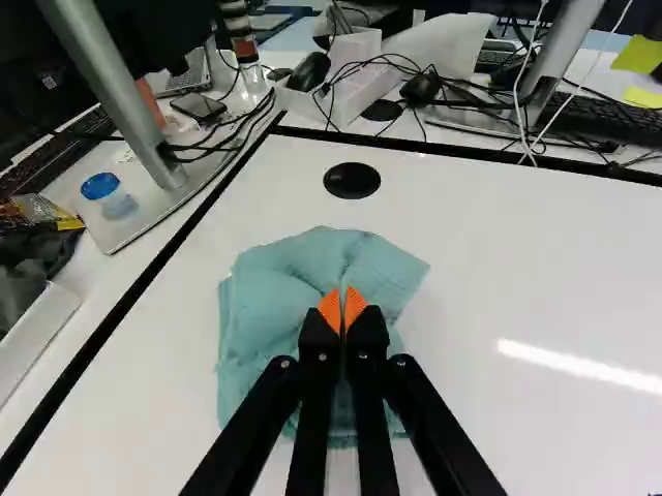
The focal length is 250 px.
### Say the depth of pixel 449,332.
0.242 meters

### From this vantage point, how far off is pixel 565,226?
0.312 meters

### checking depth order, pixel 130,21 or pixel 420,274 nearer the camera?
Pixel 420,274

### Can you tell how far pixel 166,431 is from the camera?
0.197 meters

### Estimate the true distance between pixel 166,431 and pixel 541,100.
0.631 meters

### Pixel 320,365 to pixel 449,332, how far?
0.168 meters

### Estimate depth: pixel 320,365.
0.122 meters

